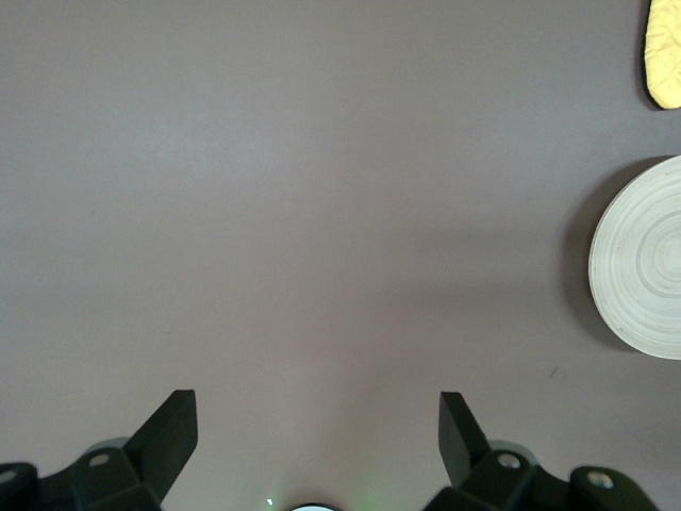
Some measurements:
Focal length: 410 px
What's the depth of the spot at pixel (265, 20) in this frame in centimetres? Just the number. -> 56.2
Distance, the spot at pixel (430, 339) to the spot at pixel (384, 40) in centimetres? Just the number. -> 44.1
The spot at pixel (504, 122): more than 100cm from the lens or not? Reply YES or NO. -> NO.
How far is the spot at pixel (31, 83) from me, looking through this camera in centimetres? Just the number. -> 58.0
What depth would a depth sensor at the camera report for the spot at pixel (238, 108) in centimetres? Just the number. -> 58.3
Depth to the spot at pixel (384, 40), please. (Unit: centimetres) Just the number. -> 56.6
